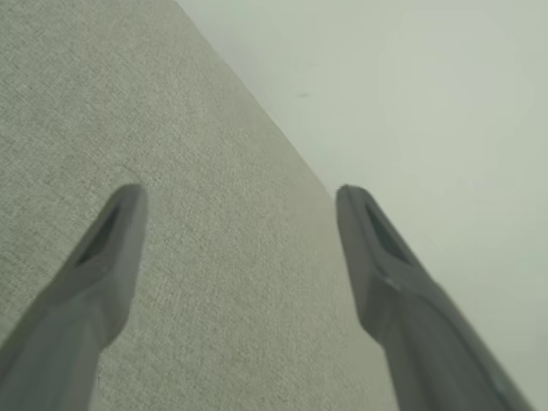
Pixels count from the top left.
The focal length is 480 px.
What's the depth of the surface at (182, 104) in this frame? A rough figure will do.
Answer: Around 303mm.
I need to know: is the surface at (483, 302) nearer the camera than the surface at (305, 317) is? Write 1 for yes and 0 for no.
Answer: 0
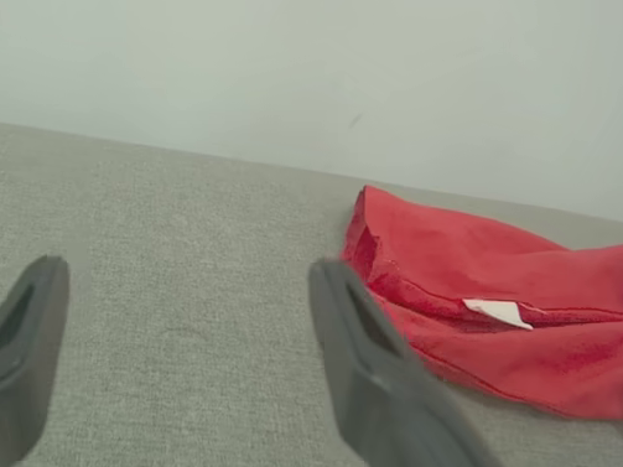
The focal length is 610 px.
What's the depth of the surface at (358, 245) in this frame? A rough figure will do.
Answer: Around 351mm.
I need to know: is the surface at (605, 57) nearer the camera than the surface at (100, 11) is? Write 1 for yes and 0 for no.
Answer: 0
